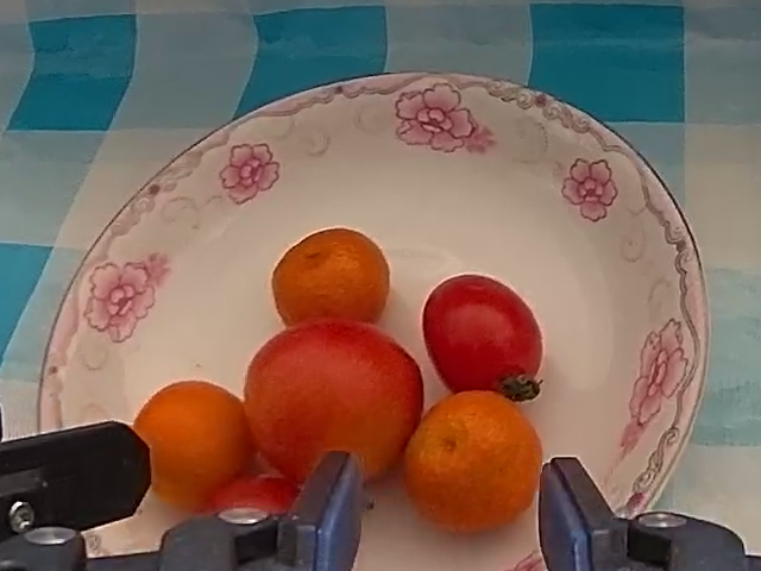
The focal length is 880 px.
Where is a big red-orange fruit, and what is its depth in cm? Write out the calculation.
Pixel: (328, 387)
Edge pixels: (245, 402), (422, 397)
Size in the image = sqrt((422 - 245)^2 + (402 - 397)^2) = 177 px
Physical size: about 4.4 cm
Distance = focal length * physical size / size in the image = 880 * 4.4 / 177 = 21.9 cm
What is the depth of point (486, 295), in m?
0.22
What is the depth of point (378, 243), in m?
0.27
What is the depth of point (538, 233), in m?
0.26
